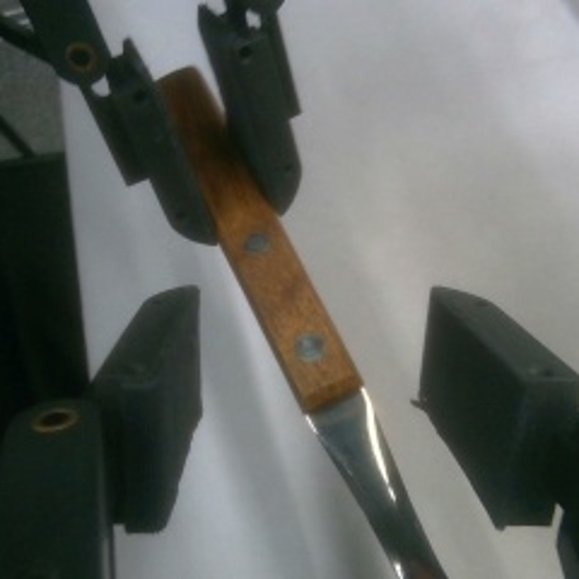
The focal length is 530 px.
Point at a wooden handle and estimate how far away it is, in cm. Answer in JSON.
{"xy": [295, 322], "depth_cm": 10.7}
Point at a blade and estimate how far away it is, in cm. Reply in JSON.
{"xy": [346, 425], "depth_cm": 10.0}
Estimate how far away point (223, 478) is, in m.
0.15
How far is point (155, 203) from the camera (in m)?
0.19
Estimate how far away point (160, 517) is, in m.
0.07
